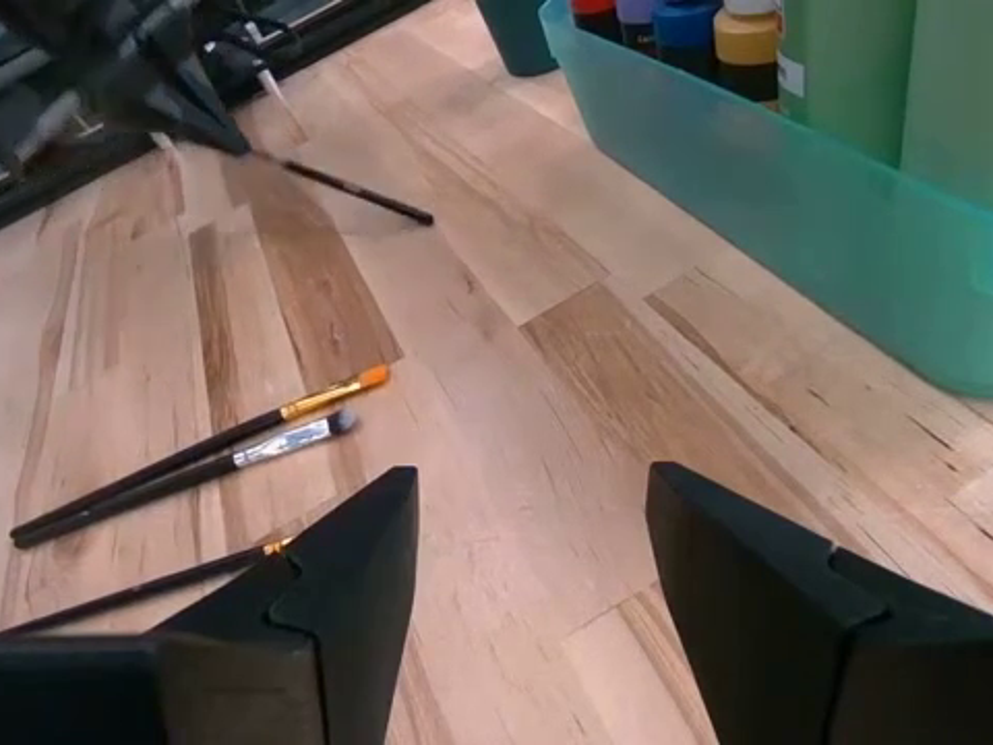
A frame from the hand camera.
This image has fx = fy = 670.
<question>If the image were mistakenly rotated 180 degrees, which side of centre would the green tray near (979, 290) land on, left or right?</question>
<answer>left</answer>
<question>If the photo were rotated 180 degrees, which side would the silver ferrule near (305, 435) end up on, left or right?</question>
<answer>right</answer>
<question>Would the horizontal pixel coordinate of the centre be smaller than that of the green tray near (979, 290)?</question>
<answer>yes</answer>
